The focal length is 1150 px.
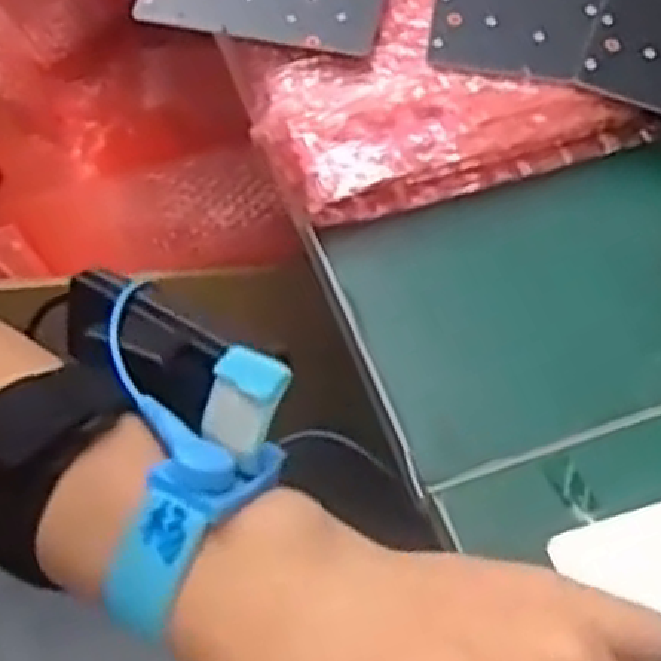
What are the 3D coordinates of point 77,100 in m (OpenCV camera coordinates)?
(-0.259, -0.236, 1.158)

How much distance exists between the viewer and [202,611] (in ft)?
0.96

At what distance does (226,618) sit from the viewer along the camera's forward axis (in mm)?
291

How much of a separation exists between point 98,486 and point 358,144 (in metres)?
0.17

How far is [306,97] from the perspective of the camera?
1.389 feet

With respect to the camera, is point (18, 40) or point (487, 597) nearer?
point (487, 597)

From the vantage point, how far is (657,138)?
1.423ft

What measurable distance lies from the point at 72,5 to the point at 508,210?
0.82m

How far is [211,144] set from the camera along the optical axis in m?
1.00

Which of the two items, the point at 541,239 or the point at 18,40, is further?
the point at 18,40

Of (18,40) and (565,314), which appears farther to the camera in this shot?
(18,40)

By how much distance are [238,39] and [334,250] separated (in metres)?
0.09

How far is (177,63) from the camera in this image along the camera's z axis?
1163mm

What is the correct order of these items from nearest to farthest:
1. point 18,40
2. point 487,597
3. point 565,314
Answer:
point 487,597 < point 565,314 < point 18,40

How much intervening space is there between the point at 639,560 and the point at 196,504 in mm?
147

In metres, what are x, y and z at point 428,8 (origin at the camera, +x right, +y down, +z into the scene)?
(0.039, -0.128, 0.451)

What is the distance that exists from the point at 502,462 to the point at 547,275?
77mm

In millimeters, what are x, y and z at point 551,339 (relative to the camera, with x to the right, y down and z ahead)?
(77, 3, 405)

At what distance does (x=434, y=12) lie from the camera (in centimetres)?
44.7

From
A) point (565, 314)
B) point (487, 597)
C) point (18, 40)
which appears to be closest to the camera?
point (487, 597)

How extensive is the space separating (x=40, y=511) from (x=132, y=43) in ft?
3.03

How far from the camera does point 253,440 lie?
30.8 cm

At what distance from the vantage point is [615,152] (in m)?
0.44
